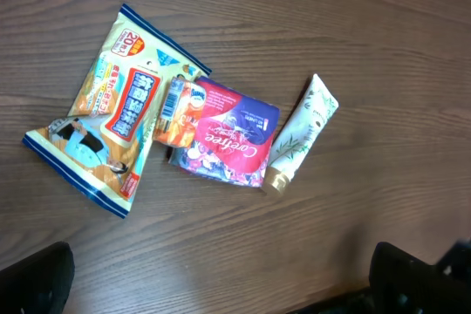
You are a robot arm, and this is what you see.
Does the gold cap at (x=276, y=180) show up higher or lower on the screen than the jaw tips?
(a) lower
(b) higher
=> b
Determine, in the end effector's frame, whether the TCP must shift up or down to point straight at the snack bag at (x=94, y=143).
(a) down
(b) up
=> a
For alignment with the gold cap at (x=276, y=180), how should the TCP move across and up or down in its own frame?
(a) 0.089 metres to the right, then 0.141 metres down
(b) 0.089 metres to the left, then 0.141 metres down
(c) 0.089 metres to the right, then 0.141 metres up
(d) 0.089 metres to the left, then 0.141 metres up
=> a
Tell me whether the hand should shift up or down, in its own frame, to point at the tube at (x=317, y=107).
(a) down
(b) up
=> a
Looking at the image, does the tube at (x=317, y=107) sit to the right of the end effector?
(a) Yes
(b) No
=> a
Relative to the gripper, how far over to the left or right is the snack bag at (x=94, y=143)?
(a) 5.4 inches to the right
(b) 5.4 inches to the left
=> b
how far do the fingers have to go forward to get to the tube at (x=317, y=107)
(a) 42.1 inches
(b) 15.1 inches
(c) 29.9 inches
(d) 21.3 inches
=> b
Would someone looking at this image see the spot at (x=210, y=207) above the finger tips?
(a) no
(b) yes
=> b
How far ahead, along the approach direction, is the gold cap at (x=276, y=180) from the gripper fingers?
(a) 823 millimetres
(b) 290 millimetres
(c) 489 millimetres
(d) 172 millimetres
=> b
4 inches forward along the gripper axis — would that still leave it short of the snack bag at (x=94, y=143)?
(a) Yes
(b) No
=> a
